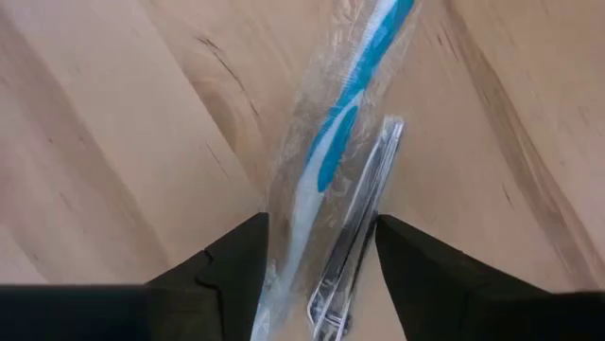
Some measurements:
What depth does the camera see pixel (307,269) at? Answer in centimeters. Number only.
11.6
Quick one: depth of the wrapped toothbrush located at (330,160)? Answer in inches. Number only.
4.2
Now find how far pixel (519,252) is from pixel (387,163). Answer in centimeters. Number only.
6.3
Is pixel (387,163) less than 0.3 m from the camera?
yes
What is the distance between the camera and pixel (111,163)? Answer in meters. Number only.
0.113
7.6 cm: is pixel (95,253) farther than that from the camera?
yes
